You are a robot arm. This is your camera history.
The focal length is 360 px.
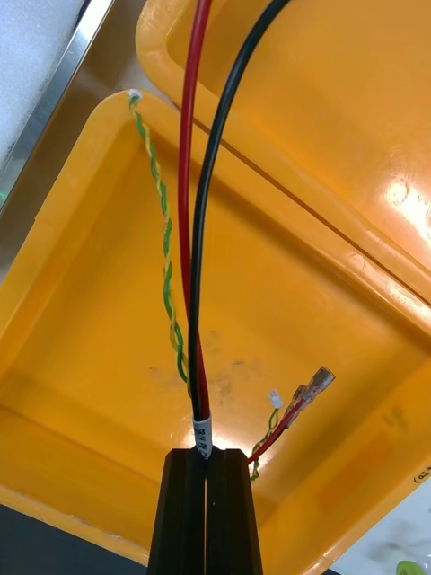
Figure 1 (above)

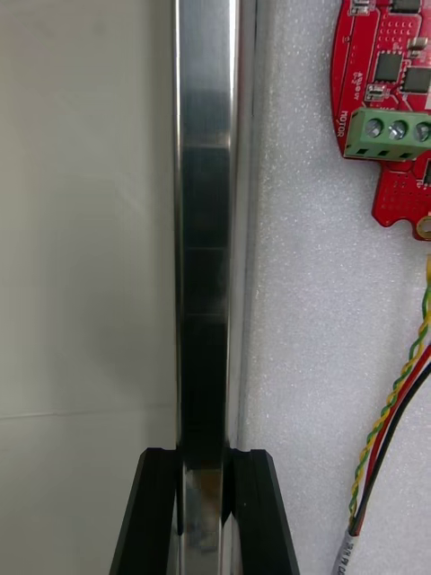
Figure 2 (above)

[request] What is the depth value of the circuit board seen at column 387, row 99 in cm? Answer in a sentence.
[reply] The range from the camera to the circuit board seen at column 387, row 99 is 9.1 cm.
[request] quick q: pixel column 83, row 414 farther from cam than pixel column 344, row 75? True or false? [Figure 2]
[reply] True
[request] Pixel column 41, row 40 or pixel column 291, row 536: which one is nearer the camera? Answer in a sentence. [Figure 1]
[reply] Looking at pixel column 41, row 40 and pixel column 291, row 536, what sits nearer the lens is pixel column 41, row 40.
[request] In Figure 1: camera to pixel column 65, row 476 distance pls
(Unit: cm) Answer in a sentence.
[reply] Pixel column 65, row 476 appears at a camera distance of 29.7 cm.
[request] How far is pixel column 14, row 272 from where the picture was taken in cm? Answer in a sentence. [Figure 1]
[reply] The estimated depth of pixel column 14, row 272 from the camera is 20.7 cm.
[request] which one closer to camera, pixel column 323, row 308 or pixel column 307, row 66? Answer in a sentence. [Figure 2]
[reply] Looking at pixel column 323, row 308 and pixel column 307, row 66, what sits nearer the lens is pixel column 307, row 66.
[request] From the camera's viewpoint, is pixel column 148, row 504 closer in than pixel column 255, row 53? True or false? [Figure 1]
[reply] False
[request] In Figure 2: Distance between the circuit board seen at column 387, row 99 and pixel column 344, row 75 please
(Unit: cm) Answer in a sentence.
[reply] The distance of the circuit board seen at column 387, row 99 from pixel column 344, row 75 is about 1.3 cm.
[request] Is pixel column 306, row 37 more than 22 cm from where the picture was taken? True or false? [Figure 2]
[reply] False
